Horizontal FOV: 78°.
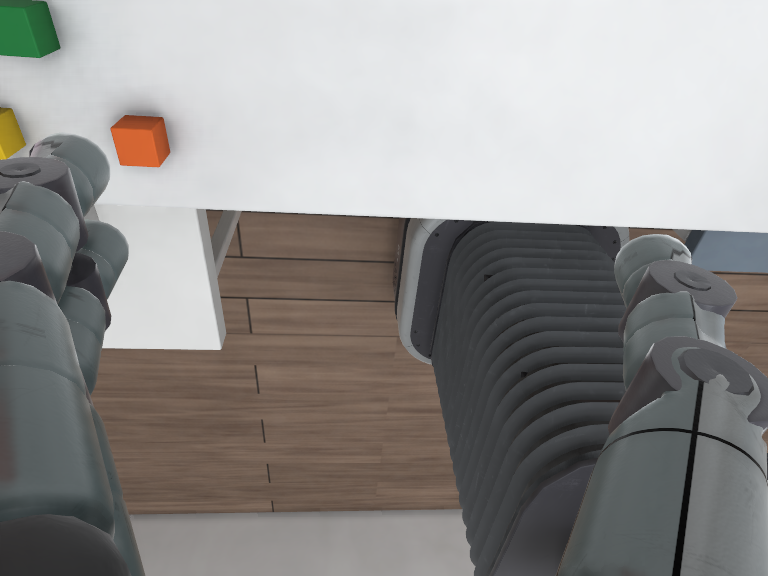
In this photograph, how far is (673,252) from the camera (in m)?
0.121

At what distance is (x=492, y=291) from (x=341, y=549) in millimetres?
1671

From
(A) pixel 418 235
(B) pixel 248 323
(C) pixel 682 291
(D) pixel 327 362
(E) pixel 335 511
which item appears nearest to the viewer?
(C) pixel 682 291

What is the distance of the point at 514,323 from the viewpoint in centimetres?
72.9

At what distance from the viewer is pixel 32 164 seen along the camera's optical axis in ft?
0.310

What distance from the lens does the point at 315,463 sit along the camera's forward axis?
1889 millimetres

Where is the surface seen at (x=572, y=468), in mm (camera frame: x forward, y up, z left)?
(518, -196, -205)

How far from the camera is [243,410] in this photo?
65.49 inches

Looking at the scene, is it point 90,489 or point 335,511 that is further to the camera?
point 335,511

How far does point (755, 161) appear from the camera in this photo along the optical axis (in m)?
0.346

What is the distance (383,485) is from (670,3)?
2015 millimetres

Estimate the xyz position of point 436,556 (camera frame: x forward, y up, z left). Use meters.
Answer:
(2.011, -1.133, -0.222)

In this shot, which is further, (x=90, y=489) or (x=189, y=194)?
(x=189, y=194)

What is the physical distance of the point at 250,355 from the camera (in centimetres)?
150.0

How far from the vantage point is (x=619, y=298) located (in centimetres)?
76.6

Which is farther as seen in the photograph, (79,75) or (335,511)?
(335,511)

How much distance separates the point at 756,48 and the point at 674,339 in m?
0.320

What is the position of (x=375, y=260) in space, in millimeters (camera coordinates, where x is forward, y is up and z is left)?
(1304, 75, 23)

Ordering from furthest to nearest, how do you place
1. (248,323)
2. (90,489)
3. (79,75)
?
(248,323) > (79,75) > (90,489)

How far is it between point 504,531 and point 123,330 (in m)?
0.654

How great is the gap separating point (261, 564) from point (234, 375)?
918mm

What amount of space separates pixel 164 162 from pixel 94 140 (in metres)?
0.043

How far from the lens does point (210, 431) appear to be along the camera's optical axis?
172.5cm
